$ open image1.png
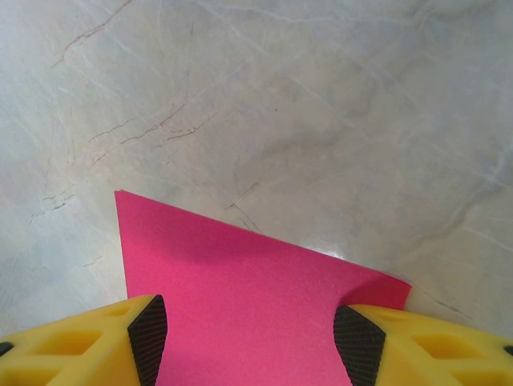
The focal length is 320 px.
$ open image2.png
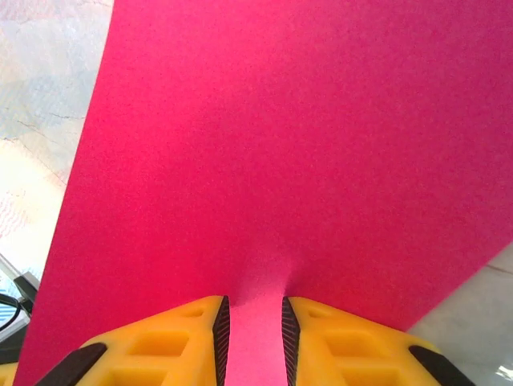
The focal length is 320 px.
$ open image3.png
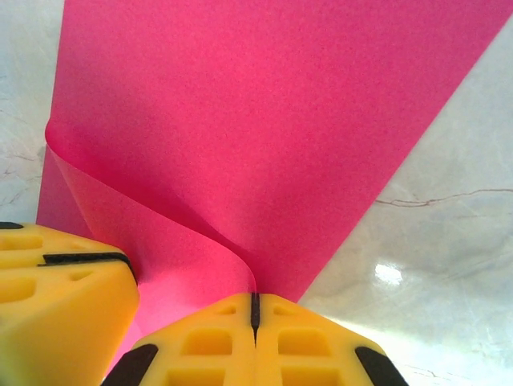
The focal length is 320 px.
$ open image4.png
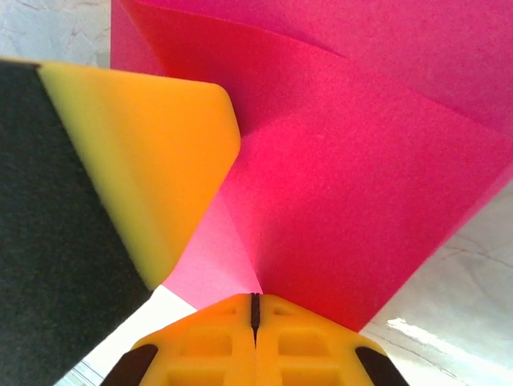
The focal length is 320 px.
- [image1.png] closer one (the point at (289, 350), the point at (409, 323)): the point at (409, 323)
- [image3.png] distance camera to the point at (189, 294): 102mm
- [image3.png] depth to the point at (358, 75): 69mm
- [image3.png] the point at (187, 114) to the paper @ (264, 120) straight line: 21mm
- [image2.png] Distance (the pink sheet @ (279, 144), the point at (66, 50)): 87mm
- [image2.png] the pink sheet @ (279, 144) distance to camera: 69mm
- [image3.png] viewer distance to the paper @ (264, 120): 79mm
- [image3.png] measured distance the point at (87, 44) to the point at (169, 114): 30mm
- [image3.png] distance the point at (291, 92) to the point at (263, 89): 7mm
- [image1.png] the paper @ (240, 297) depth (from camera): 102mm
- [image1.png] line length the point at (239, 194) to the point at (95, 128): 54mm
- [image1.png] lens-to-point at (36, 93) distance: 107mm
